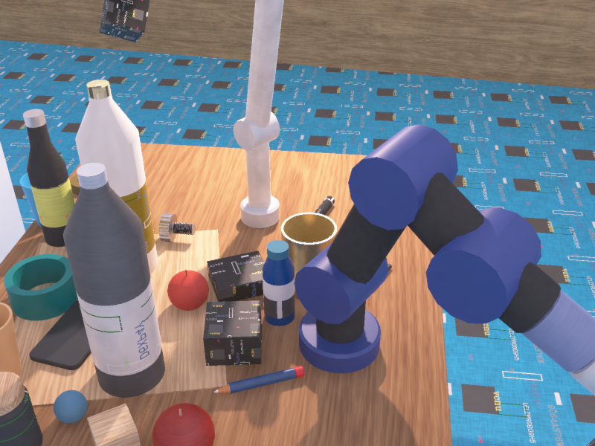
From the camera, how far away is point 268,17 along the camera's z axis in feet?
3.185

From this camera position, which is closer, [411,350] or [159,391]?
[159,391]

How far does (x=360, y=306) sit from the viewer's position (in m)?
0.887

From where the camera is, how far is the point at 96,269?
76.1 cm

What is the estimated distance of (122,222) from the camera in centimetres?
75.8

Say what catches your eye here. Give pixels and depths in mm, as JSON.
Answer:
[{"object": "box", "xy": [233, 333], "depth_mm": 900}, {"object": "marker", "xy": [262, 380], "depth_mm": 887}]

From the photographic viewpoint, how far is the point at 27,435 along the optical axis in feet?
2.558

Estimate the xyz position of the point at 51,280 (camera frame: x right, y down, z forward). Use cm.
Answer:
(-38.3, 9.0, 106.8)

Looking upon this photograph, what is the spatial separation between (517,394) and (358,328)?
1.109 meters

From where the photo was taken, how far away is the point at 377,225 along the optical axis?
0.745 m

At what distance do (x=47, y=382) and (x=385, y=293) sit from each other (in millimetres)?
498

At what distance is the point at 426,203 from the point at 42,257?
24.72 inches

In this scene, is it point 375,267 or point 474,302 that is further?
point 375,267

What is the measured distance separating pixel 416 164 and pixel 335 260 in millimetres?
185

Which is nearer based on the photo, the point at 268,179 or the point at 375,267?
the point at 375,267

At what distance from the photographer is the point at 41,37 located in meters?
4.099

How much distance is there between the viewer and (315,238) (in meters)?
1.066

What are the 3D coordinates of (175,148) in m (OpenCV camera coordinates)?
(-0.256, -0.157, 1.442)
